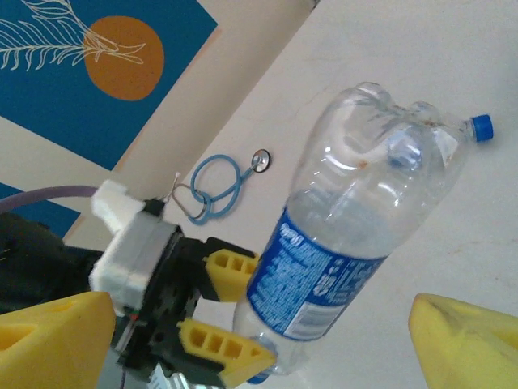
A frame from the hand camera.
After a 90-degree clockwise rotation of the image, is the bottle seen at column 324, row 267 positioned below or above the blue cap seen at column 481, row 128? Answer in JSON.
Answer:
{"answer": "above"}
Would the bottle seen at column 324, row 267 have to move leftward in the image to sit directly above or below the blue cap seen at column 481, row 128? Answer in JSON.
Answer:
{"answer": "no"}
